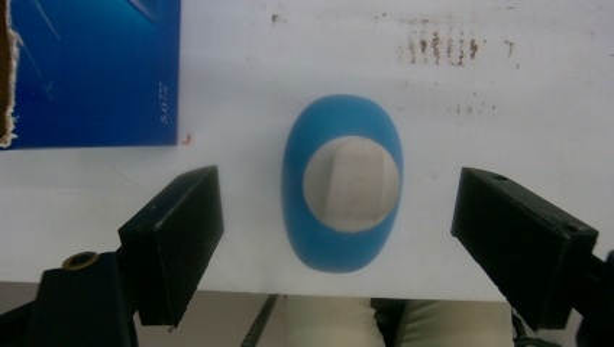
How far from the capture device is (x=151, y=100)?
9.35 inches

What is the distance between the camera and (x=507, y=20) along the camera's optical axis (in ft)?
0.914

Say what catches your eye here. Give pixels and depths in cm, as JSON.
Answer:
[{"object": "blue bottle", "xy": [342, 190], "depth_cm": 10.0}]

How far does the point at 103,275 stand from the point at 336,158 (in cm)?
6.7

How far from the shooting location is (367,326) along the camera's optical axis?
450mm

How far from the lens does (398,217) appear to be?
29.7cm

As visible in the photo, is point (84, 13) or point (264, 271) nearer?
point (84, 13)

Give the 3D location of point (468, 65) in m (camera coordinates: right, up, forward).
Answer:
(0.146, 0.098, 0.282)

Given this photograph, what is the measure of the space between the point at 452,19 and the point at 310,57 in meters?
0.131

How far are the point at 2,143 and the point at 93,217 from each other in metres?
0.193

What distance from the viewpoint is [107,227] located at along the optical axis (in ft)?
0.981

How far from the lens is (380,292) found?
30.4 cm

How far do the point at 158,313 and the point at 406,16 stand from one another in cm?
29.5

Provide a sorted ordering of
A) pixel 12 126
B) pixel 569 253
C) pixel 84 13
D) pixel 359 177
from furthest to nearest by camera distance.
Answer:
pixel 84 13 → pixel 12 126 → pixel 359 177 → pixel 569 253

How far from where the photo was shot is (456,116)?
28.7 cm

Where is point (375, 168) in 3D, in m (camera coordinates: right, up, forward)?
(0.021, 0.002, 0.097)

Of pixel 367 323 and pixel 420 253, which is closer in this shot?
pixel 420 253

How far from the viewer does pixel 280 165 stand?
0.292 m
